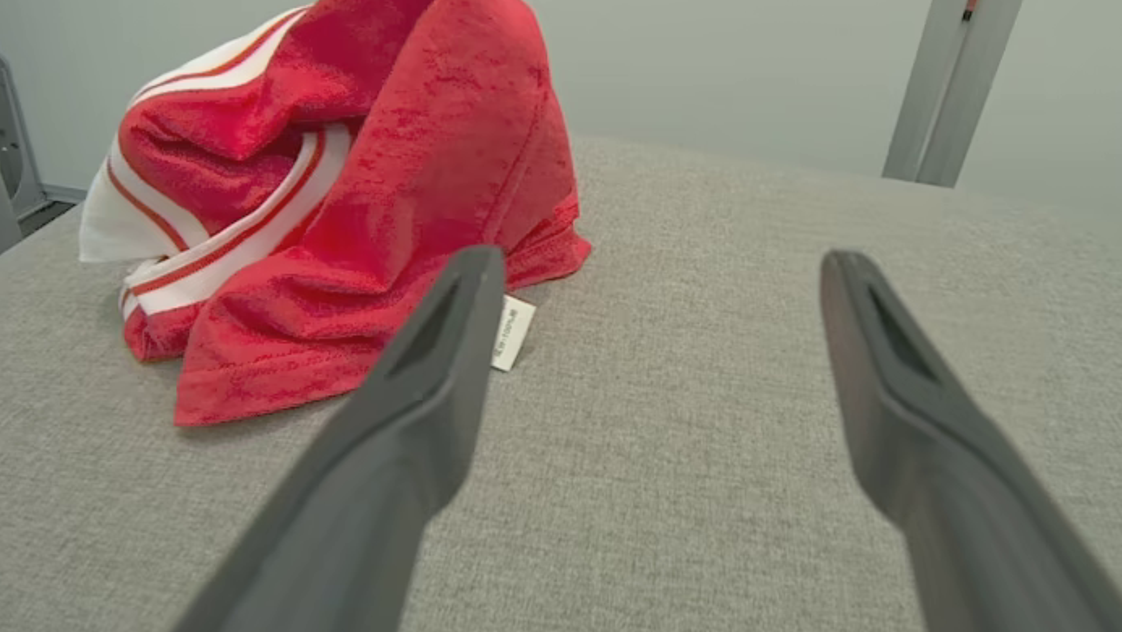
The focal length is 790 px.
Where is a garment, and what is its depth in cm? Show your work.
Pixel: (266, 239)
Endpoints: (120, 291), (546, 65)
Size in pixels = √((546 - 120)² + (291 - 65)²) = 482 px
True size ≈ 16.6 cm
Depth = focal length × true size / size in pixels = 790 × 16.6 / 482 = 27.2 cm
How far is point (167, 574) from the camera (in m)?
0.21
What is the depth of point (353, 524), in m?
0.07
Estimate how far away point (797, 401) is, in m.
0.29
